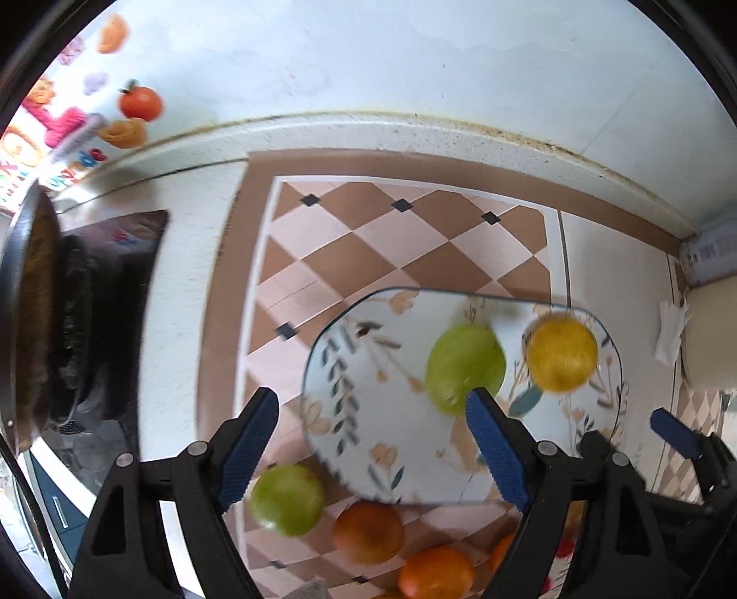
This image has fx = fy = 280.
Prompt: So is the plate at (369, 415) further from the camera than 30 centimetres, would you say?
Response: Nope.

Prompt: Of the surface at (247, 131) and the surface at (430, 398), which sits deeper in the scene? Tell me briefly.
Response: Probably the surface at (247, 131).

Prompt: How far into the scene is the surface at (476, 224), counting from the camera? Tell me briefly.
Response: 23.3 centimetres, roughly.

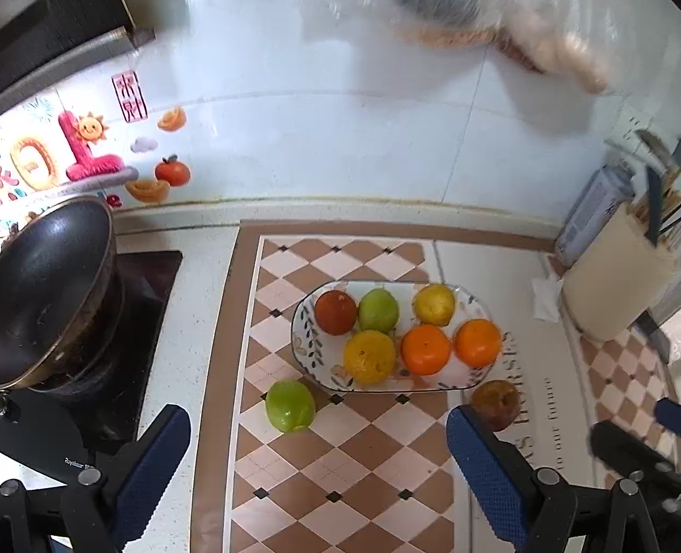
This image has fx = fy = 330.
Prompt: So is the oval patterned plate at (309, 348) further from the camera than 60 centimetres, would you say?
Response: Nope.

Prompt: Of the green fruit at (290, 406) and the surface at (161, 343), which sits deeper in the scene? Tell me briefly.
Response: Probably the surface at (161, 343).

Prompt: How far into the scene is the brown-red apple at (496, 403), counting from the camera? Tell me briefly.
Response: 33.2 centimetres, roughly.

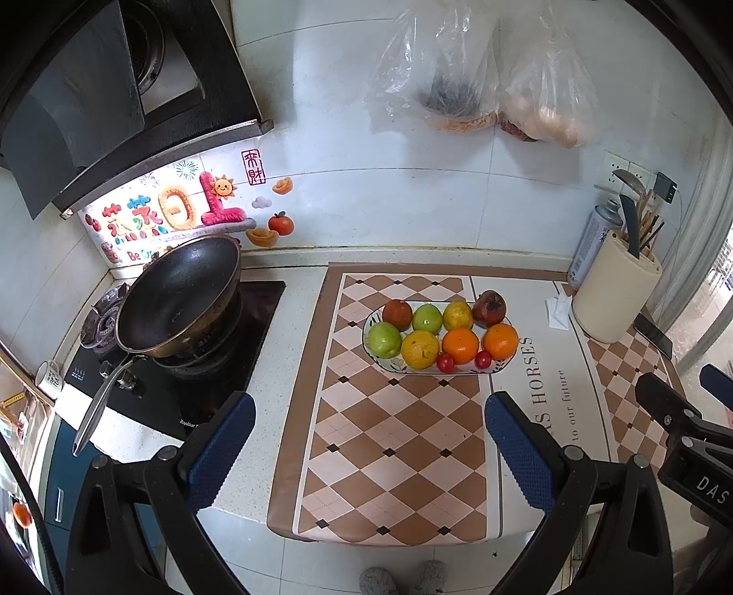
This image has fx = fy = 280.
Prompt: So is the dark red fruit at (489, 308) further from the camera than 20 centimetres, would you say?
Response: Yep.

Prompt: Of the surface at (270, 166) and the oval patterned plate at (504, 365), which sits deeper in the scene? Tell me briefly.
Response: Probably the surface at (270, 166).

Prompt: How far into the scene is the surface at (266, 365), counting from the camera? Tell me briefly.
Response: 48.9 centimetres, roughly.

